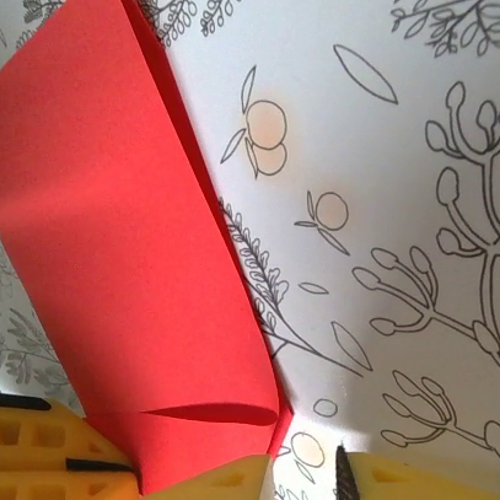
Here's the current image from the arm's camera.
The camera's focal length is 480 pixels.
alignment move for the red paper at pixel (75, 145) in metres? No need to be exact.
0.06 to the left / 0.05 up

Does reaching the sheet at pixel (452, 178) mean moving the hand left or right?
right

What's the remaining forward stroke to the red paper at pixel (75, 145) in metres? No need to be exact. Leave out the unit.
0.06

